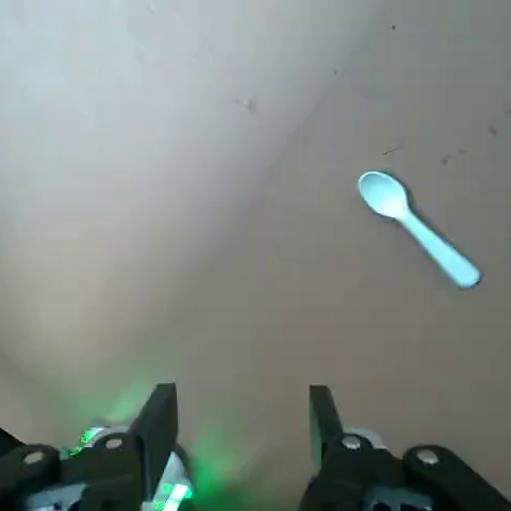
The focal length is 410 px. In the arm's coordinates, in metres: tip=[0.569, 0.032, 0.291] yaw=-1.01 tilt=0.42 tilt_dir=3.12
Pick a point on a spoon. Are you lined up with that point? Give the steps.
Spoon: at (383, 192)
Where the gripper would land: (328, 186)
Offset right in the image: about 0.052 m
Offset up in the image: about -0.001 m
Image right, in the arm's axes = (cos(yaw), sin(yaw)) = (cos(-1.01), sin(-1.01)) = (0.532, -0.847)
Image up, in the arm's axes = (-sin(yaw), cos(yaw)) = (0.847, 0.532)
Move = offset right * image right + offset up * image up = 0.052 * (0.532, -0.847) + (-0.001) * (0.847, 0.532) = (0.027, -0.045) m
New position = tip + move = (0.569, 0.032) + (0.027, -0.045) = (0.596, -0.013) m
Distance to move = sqrt(0.027^2 + (-0.045)^2) = 0.052 m
Lined up (within 0.02 m)? 0.052 >= 0.02, so no
